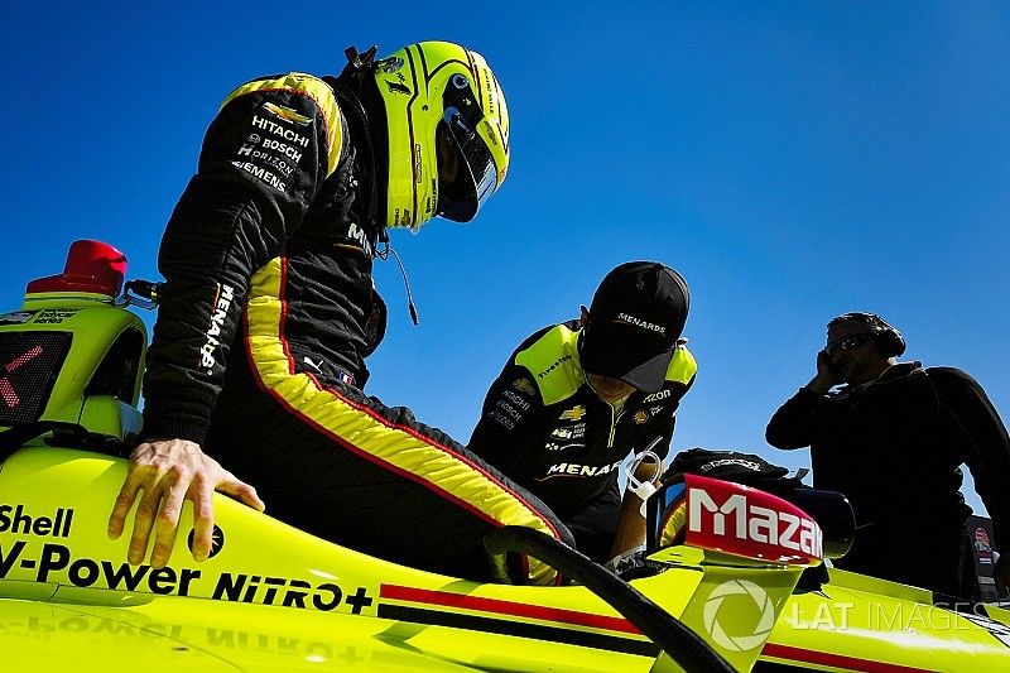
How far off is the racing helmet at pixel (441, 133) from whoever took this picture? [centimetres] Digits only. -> 165.5
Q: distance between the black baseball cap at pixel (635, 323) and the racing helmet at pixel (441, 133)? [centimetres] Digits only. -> 53.5
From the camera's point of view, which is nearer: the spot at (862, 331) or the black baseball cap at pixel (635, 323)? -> black baseball cap at pixel (635, 323)
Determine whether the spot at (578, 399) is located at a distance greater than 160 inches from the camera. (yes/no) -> no
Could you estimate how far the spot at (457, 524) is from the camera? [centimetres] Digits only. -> 131.3
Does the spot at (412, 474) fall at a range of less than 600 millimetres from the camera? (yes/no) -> no
